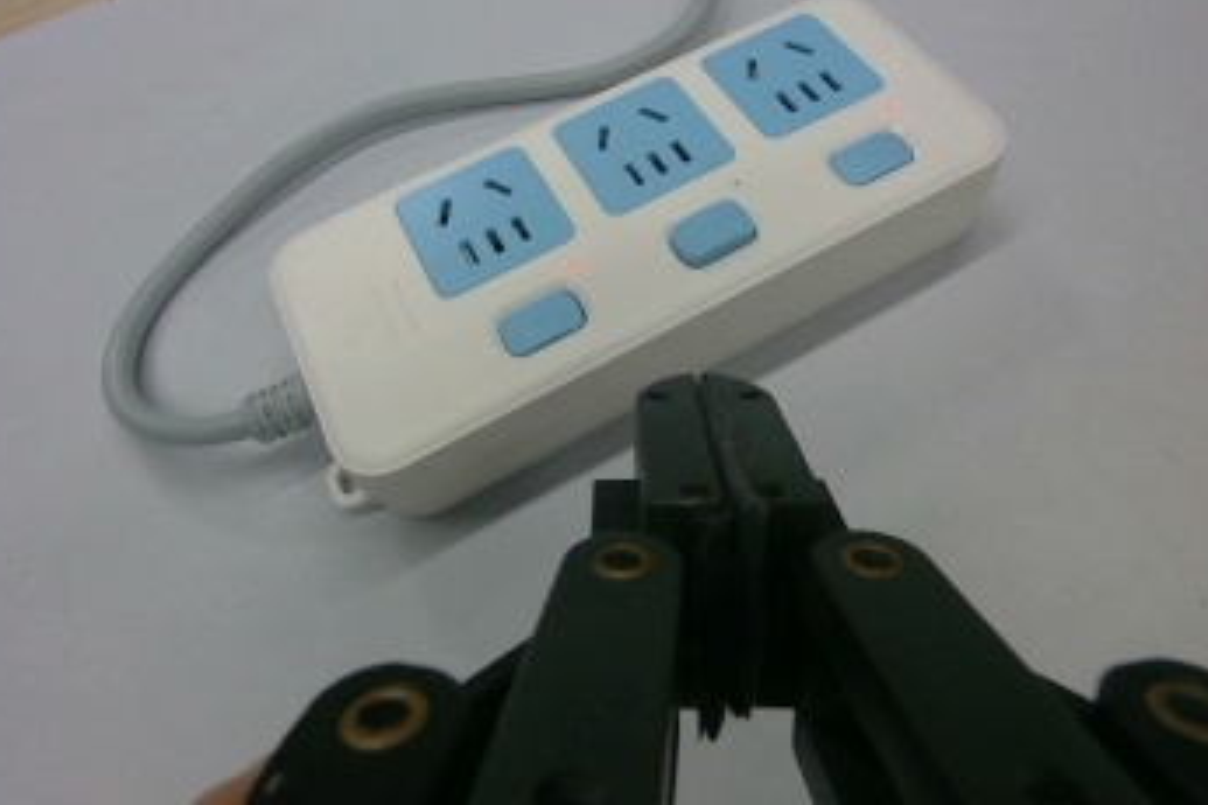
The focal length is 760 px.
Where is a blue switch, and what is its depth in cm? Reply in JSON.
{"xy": [547, 320], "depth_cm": 16.1}
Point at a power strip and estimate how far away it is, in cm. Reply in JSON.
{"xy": [604, 253], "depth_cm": 16.8}
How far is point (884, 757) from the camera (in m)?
0.056
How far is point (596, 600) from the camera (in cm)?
6.6
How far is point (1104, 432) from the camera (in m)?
0.171
